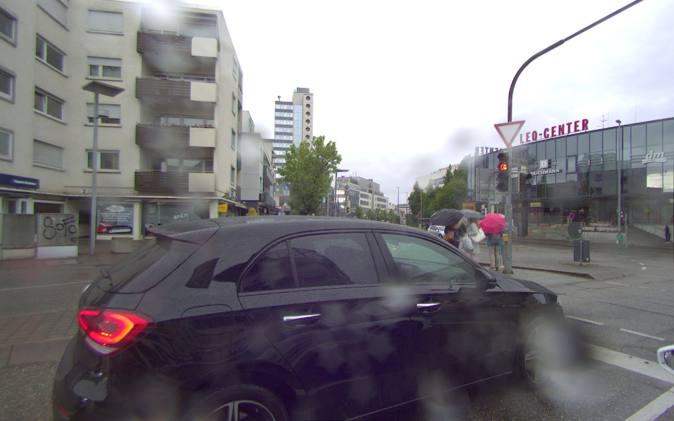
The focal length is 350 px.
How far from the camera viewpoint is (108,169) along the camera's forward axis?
70.2 feet

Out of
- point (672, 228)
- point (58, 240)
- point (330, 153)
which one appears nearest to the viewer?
point (58, 240)

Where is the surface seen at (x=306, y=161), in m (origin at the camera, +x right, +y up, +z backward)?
(-2.98, 4.45, -31.26)

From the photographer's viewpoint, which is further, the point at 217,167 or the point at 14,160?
the point at 217,167

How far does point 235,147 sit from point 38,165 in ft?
49.2

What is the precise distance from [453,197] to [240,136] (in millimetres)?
47639

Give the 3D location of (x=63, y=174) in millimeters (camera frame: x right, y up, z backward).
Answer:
(-16725, 2269, -20904)

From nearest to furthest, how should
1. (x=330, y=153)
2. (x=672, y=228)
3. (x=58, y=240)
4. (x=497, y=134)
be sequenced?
(x=497, y=134)
(x=58, y=240)
(x=330, y=153)
(x=672, y=228)

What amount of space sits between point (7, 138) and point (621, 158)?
163 feet

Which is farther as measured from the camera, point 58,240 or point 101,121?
point 101,121

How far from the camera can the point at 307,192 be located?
32.0 metres

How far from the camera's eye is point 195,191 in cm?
2204

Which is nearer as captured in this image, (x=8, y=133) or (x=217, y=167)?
(x=8, y=133)

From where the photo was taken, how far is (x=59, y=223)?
1221 centimetres

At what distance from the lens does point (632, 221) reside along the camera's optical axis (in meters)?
39.4

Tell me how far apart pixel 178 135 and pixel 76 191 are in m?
6.75

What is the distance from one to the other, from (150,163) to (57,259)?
1242 centimetres

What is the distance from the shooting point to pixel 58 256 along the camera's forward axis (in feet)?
39.7

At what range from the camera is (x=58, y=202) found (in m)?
20.9

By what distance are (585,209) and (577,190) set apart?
1012 cm

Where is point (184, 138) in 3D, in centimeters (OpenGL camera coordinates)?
(-975, 451, -2169)

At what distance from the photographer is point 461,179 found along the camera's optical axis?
68125 mm

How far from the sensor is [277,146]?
1959 centimetres
